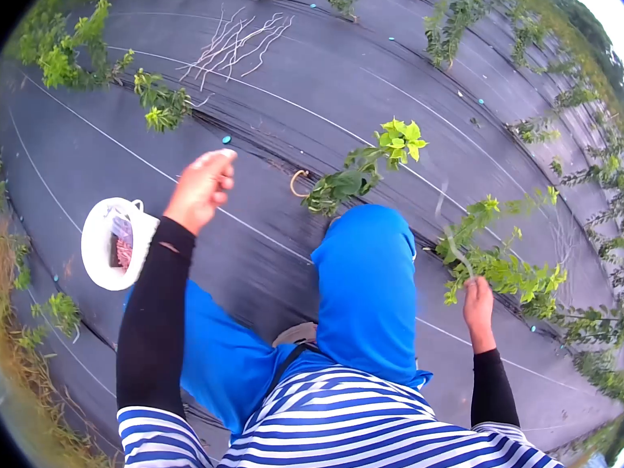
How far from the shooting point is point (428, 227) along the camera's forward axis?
76.8 cm

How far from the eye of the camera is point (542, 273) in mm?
335

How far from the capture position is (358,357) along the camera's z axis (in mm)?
349

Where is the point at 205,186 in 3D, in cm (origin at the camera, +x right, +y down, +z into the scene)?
(-14.4, -6.4, 30.9)

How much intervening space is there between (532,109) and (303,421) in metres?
1.78

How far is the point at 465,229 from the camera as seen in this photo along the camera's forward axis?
1.974ft

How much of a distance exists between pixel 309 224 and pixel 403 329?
0.48m

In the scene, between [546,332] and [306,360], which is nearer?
[306,360]

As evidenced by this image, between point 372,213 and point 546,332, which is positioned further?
point 546,332

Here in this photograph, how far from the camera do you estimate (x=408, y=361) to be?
0.37 m

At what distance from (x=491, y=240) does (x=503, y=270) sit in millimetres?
374

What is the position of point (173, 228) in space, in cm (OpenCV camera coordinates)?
(-18.0, -0.8, 28.5)

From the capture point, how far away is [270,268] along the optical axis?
0.76 meters

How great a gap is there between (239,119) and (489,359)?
3.132 ft

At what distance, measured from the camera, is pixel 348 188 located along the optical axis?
484 millimetres

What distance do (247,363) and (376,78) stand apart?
3.661 ft

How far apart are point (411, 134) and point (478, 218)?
34.2cm

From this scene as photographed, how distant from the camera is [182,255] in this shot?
280mm

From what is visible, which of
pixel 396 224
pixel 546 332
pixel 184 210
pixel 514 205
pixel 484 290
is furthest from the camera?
pixel 546 332

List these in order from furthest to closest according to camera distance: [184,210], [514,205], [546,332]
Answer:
[546,332] > [514,205] > [184,210]

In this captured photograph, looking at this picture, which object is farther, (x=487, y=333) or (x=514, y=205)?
(x=514, y=205)

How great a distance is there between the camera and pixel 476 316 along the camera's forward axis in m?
0.36

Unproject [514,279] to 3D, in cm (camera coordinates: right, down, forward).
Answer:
(48.4, 10.9, 44.1)
